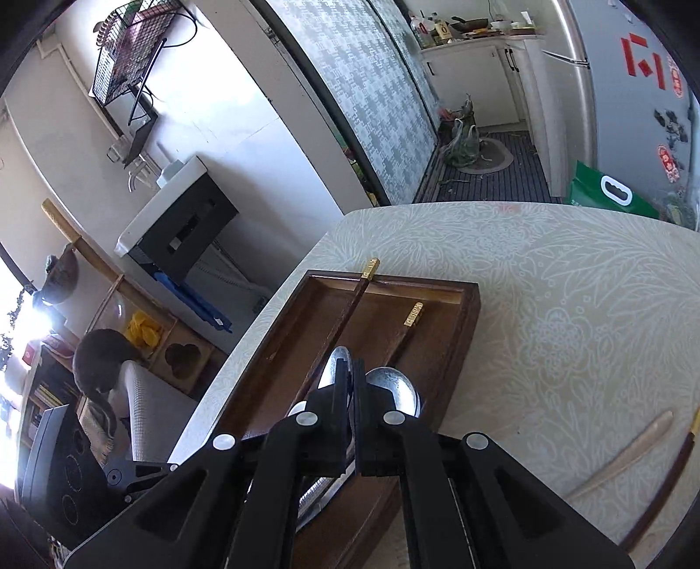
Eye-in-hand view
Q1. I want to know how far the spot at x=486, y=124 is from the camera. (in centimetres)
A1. Somewhere near 144.5cm.

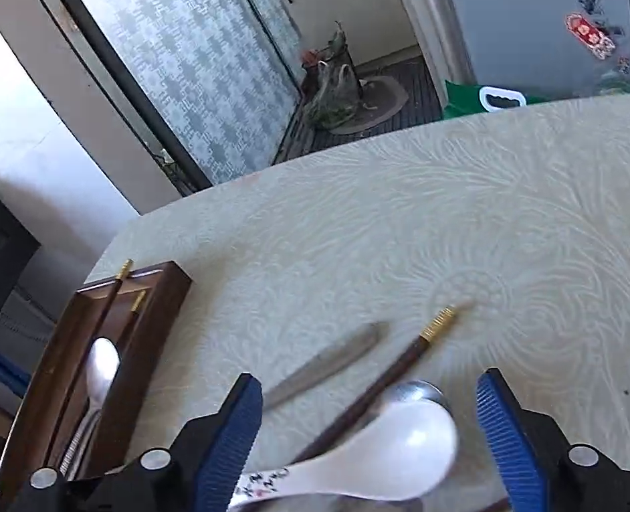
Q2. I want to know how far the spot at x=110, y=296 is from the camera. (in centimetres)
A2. Somewhere near 33.8cm.

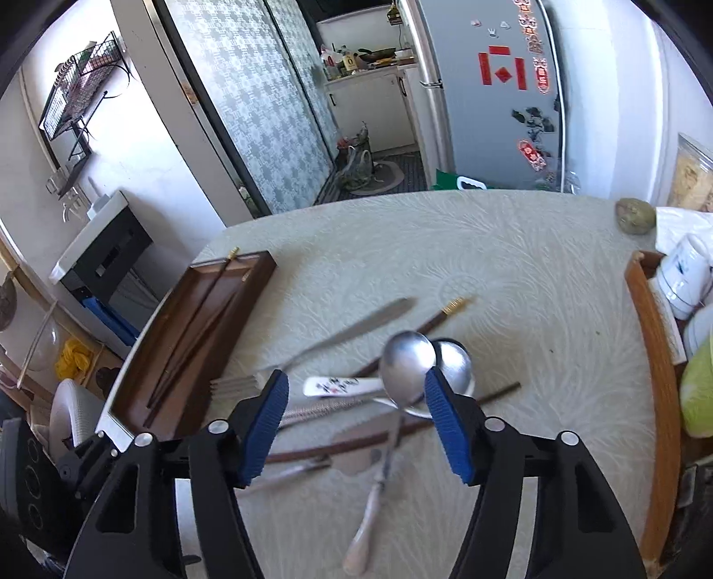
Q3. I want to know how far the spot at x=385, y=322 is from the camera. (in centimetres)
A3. Somewhere near 24.0cm.

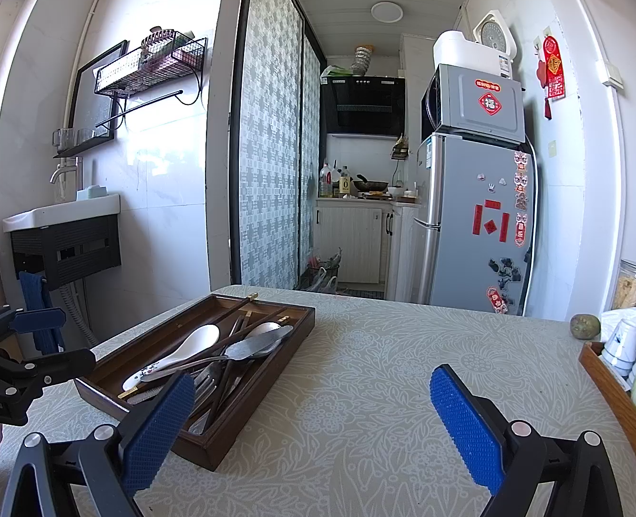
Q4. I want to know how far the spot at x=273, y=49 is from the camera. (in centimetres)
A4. Somewhere near 121.7cm.

